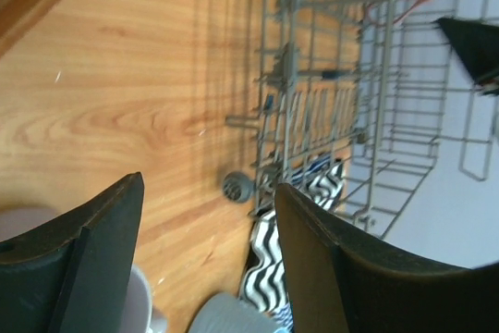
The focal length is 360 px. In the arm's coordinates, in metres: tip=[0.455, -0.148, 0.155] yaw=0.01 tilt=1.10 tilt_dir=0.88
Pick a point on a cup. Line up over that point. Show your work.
Cup: at (227, 330)
Spot straight below the gripper: (40, 148)
Gap right in the image: about 0.180 m
Gap up in the image: about -0.213 m
Image right, in the arm's axes = (cos(yaw), sin(yaw)) = (cos(0.01), sin(0.01)) = (1.000, 0.010)
Image up, in the arm's axes = (-sin(yaw), cos(yaw)) = (-0.010, 1.000)
Move = gap right * image right + gap up * image up = 0.180 * (1.000, 0.010) + (-0.213) * (-0.010, 1.000) = (0.182, -0.211) m
Goal = tip + move = (0.455, -0.148) + (0.182, -0.211) = (0.637, -0.359) m
Length of the move = sqrt(0.182^2 + (-0.211)^2) = 0.279 m
Lined up before the move (within 0.02 m)? 0.279 >= 0.02, so no
